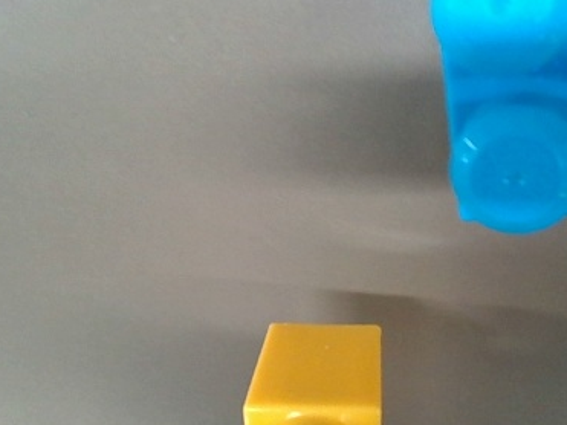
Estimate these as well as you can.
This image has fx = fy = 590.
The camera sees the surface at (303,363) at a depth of 0.148m.
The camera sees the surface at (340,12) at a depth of 0.171m.
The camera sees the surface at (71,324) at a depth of 0.257m.
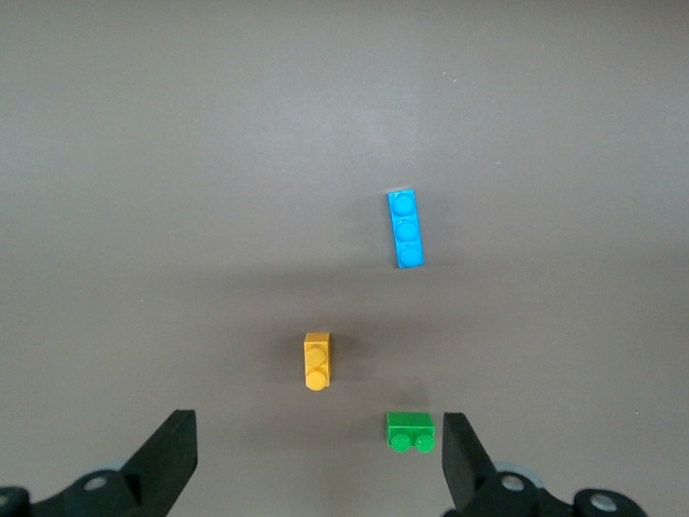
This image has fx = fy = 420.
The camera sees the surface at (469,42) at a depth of 0.512m.
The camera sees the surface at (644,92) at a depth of 0.522m.
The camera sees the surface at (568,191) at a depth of 0.543m.
